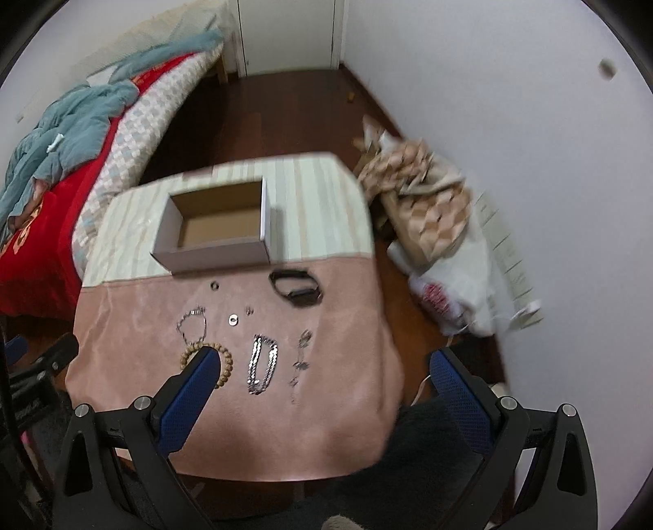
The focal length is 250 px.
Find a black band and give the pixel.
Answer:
[296, 285]

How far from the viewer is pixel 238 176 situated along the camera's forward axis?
0.457 metres

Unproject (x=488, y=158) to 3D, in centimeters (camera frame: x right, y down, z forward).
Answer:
(51.3, -37.2, 60.6)

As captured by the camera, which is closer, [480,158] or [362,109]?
[480,158]

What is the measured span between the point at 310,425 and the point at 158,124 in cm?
96.4

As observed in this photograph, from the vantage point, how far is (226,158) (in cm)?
111.9

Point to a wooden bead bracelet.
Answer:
(226, 365)

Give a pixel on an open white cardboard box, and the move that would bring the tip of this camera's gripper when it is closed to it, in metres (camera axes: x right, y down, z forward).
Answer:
(212, 255), offset (-0.162, -0.067, 0.204)

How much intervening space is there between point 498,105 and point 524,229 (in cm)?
37.8

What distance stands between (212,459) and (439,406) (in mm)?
319

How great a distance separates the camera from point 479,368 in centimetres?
70.2

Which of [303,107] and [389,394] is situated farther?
[303,107]

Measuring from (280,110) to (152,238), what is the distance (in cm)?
137.1

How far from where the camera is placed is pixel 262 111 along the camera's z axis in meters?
1.330

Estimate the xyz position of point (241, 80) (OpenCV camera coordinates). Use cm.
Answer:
(-72.6, -169.5, 159.5)

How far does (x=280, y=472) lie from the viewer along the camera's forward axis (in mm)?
251

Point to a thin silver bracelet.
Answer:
(192,323)

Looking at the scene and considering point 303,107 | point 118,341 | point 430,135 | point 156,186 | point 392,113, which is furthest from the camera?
point 303,107

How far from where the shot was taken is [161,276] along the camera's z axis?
14.18 inches

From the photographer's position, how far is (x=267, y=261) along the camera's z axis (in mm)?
372

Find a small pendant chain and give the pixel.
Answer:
[302,365]

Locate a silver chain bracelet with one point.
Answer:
(262, 363)

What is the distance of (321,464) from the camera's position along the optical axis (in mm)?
259
